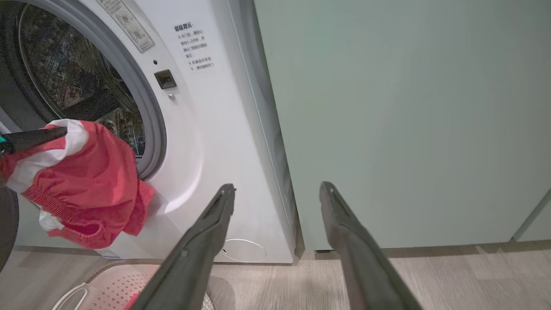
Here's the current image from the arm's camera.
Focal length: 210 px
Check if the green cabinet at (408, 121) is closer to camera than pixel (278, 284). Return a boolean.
True
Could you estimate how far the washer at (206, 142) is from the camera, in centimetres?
Estimated at 31.0 centimetres.
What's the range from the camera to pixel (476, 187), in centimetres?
It's about 32.3 centimetres away.
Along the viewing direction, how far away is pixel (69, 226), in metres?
Looks like 0.304 metres.
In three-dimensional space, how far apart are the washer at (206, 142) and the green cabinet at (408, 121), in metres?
About 0.276 metres apart.
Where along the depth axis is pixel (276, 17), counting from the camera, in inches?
The depth is 8.3 inches.
